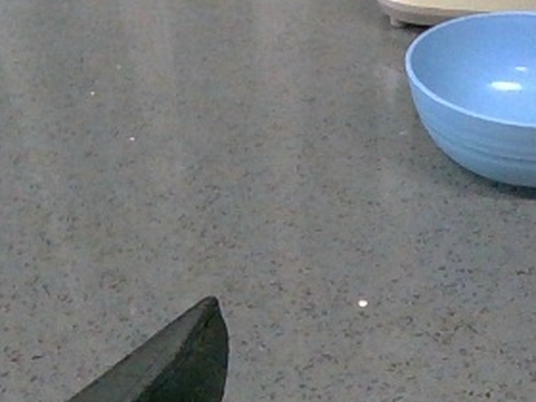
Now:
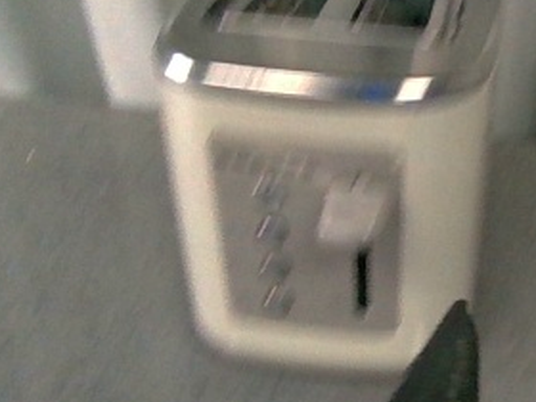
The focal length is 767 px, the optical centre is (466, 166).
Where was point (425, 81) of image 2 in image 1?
out of view
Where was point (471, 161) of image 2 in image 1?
out of view
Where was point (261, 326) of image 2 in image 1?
out of view
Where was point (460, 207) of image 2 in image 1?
out of view
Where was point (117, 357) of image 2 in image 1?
[318, 29]
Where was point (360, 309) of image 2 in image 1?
out of view
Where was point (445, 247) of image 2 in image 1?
out of view
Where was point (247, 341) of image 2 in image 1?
out of view
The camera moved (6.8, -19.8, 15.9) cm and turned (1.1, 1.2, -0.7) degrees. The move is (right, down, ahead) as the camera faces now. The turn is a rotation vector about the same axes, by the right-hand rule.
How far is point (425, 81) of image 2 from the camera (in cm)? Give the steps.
Match in image 1: out of view, so can't triangulate
Depth ≈ 31.6 cm
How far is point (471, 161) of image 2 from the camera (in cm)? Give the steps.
Match in image 1: out of view, so can't triangulate
Depth ≈ 34.4 cm
